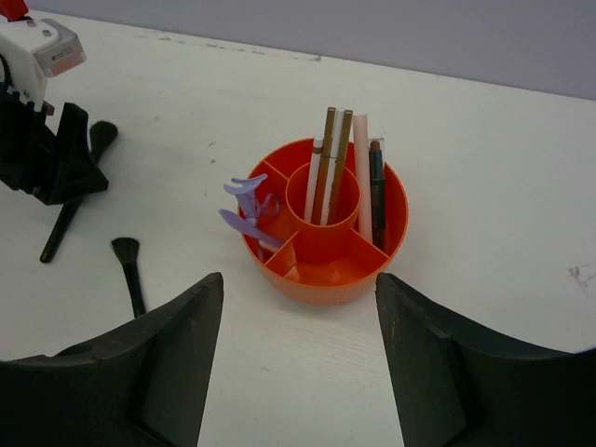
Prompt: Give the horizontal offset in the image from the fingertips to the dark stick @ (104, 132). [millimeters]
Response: 245 mm left

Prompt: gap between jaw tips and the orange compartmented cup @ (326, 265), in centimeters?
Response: About 21.5 cm

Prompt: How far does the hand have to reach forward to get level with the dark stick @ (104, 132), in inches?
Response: About 12.4 in

